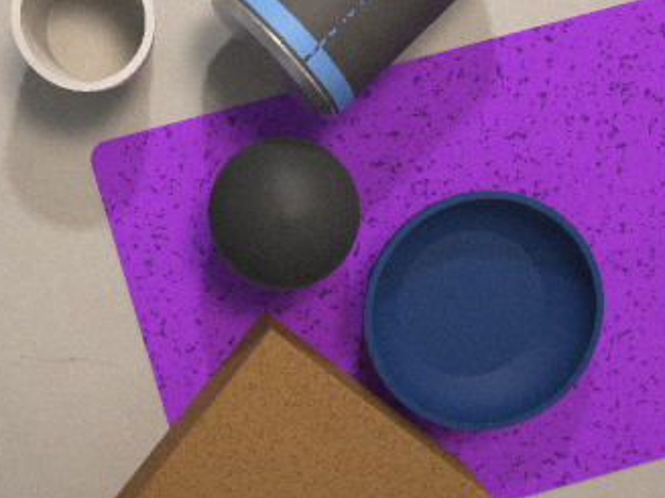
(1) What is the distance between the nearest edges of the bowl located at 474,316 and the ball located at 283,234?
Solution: about 0.015 m
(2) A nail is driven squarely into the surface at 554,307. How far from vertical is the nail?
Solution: about 30 degrees
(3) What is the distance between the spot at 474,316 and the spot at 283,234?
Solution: about 0.124 m
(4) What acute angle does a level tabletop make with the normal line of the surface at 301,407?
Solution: about 90 degrees
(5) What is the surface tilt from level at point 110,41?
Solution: about 0 degrees
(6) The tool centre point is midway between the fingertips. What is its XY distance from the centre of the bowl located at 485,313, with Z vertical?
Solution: about 0.116 m
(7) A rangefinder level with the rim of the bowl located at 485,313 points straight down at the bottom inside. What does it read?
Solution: about 0.022 m
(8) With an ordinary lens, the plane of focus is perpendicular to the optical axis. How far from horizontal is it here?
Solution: about 11 degrees
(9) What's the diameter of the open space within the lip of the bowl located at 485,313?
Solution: about 0.105 m
